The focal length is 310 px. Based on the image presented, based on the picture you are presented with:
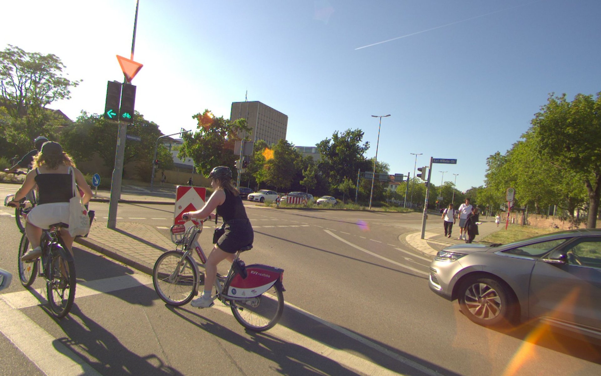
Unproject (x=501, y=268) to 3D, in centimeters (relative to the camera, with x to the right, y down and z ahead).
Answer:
(285, 99, 440)

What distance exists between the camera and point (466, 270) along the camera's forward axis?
4.76m

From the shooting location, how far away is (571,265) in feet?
12.7

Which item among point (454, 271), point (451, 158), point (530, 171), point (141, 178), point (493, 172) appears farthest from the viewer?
point (493, 172)

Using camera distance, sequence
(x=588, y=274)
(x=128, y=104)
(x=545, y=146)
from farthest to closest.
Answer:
(x=545, y=146) > (x=128, y=104) > (x=588, y=274)

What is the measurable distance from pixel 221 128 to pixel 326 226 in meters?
39.9

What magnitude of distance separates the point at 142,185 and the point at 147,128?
6.73m

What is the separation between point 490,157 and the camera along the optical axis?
5995 centimetres

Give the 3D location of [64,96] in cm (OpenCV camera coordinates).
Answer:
(-3783, -1529, 4924)

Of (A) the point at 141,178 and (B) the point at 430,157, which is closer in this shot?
(B) the point at 430,157

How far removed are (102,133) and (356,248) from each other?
3224cm

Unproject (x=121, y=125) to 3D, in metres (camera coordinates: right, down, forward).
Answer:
(-4.07, -1.54, 6.96)

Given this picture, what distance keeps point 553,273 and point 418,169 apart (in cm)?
1014

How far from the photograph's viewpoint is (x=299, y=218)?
55.4 ft

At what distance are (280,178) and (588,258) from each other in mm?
61131

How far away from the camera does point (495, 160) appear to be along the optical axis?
59132mm

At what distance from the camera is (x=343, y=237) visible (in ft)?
38.7

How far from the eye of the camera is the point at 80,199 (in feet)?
10.4

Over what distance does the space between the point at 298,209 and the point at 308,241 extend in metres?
15.7

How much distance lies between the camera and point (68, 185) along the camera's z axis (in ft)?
10.3

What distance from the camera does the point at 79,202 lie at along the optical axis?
124 inches

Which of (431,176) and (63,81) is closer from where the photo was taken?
(431,176)

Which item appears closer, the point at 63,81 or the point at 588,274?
the point at 588,274
